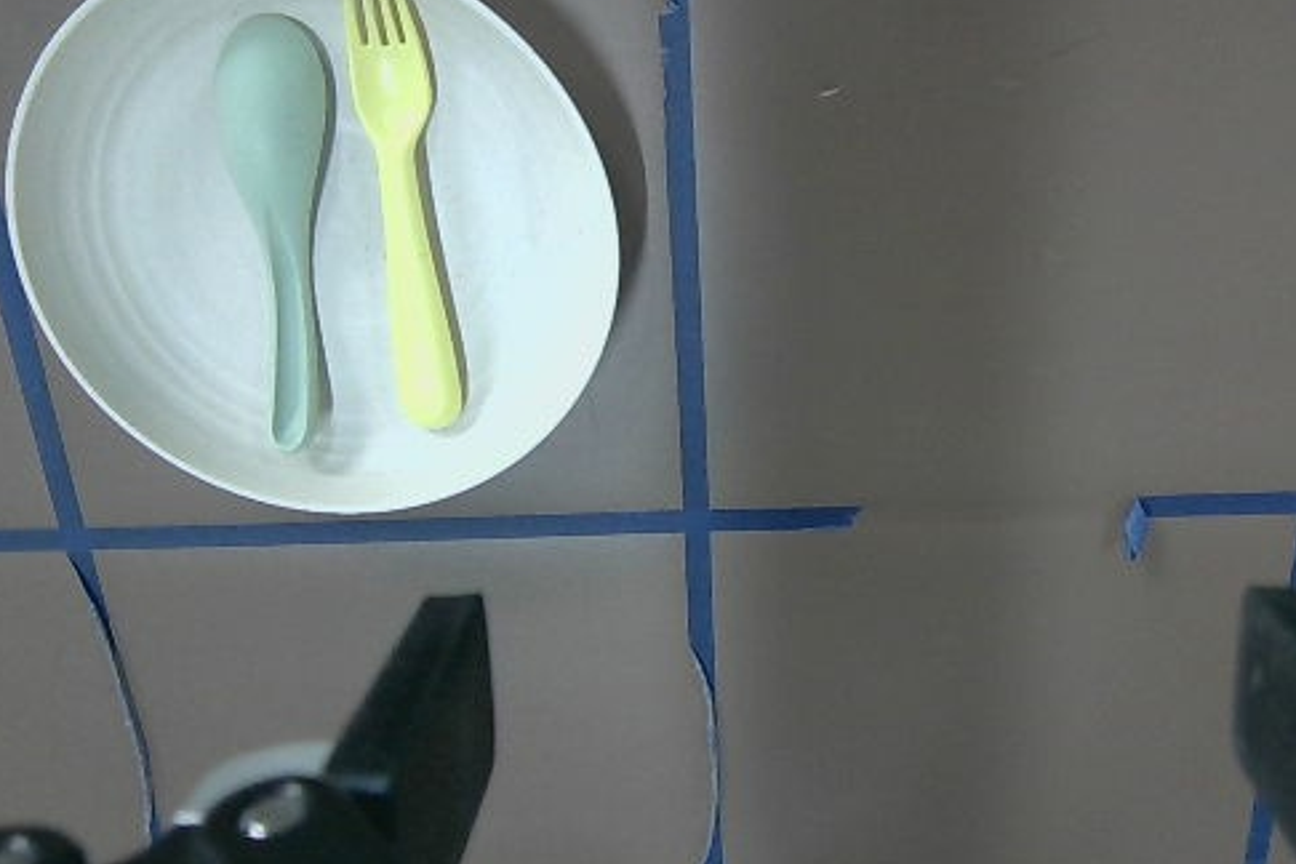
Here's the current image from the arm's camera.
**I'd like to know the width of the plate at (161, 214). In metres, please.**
My estimate is 0.199 metres.

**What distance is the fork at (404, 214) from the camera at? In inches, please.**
It's roughly 16.6 inches from the lens.

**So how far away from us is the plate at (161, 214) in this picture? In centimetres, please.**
The depth is 42.8 centimetres.

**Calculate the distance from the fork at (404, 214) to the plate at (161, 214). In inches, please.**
They're about 3.4 inches apart.

